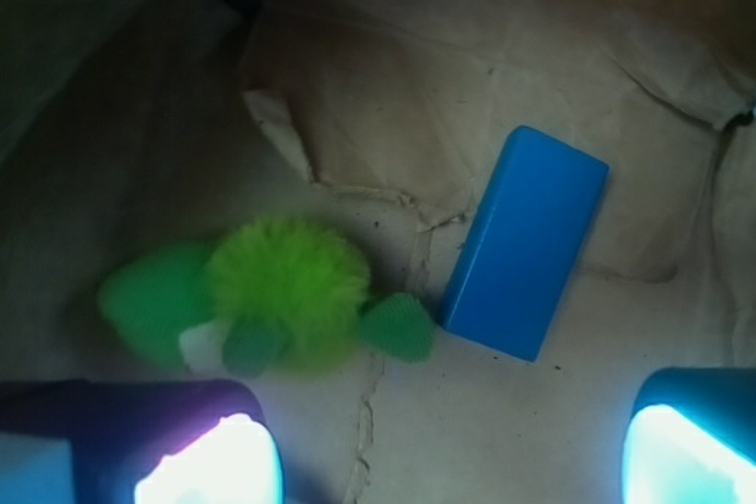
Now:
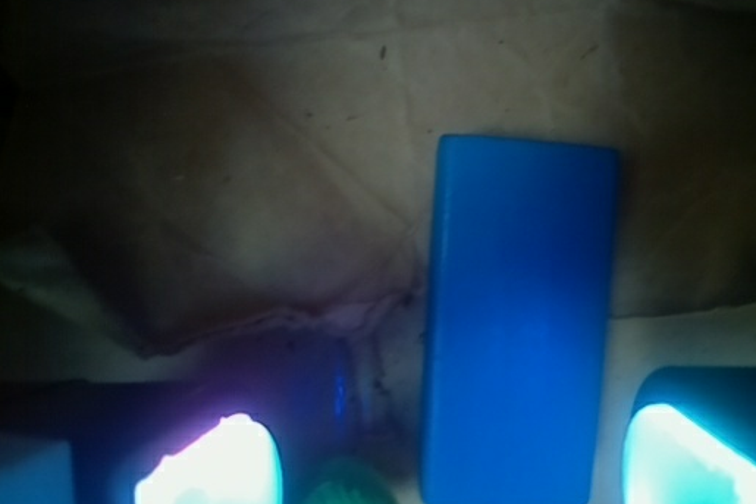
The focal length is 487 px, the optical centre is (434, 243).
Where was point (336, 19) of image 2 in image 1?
[472, 43]
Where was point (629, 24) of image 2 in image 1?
[633, 106]
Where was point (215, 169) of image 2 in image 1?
[372, 101]
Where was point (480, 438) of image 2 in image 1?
[489, 297]
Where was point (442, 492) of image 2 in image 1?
[456, 326]
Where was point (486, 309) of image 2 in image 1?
[515, 226]
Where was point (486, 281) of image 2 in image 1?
[519, 211]
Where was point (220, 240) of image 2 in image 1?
[362, 143]
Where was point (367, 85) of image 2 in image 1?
[475, 87]
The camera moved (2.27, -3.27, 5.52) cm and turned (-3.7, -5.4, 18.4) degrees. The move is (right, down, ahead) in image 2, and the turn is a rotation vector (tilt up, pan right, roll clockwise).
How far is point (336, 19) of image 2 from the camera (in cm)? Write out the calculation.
Match in image 1: (472, 43)
Lens distortion: small
Without the rotation = (472, 43) rotated by (3.7, 5.4, -18.4) degrees = (447, -5)
Parallax in x = 447 - 336 = 111 px
Pixels from centre = 447 - 434 = 13 px
Depth = (focal length * move right - pixels from centre * move ahead) / parallax = (487 * 2.27 - 13 * 5.52) / 111 = (1105.49 - 71.76) / 111 = 1033.73 / 111 = 9.3 cm
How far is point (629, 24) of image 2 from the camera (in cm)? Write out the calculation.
Match in image 1: (633, 106)
Lens distortion: small
Without the rotation = (633, 106) rotated by (3.7, 5.4, -18.4) degrees = (631, -2)
Parallax in y = -2 - 24 = -26 px
Pixels from centre = -2 - 243 = -245 px
Depth = (focal length * move down - pixels from centre * move ahead) / parallax = (487 * (-3.27) - (-245) * 5.52) / (-26) = (-1592.49 - (-1352.4)) / (-26) = -240.09 / (-26) = 9.2 cm
